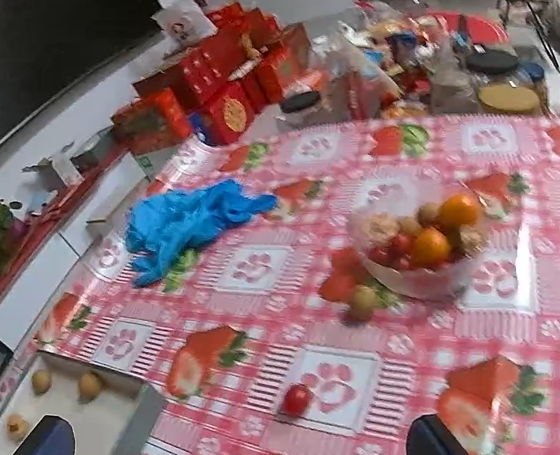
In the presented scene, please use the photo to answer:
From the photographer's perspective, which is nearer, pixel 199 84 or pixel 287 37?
pixel 199 84

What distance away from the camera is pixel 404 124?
551mm

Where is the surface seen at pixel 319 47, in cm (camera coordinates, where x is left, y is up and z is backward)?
(-13.5, 58.4, -119.1)

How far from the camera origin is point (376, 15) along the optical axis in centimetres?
109.2

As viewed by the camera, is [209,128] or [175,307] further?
[209,128]

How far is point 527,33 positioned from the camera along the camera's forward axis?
1.717 m

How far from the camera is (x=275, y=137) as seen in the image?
66.2 cm

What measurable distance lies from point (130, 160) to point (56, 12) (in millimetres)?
1039

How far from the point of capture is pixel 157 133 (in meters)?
1.913

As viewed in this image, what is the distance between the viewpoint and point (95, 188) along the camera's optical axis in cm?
179.4

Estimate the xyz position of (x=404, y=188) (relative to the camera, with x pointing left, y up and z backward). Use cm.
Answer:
(-11.9, 4.1, -37.1)

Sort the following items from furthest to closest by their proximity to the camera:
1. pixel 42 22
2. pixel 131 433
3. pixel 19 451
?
pixel 42 22 → pixel 131 433 → pixel 19 451

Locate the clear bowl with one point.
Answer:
(418,279)

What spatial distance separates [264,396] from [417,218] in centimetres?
21.4

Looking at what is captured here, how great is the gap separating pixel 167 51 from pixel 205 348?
2.901 m

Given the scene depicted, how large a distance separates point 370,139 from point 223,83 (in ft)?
6.184

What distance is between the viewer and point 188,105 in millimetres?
2037

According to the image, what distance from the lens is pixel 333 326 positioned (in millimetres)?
335
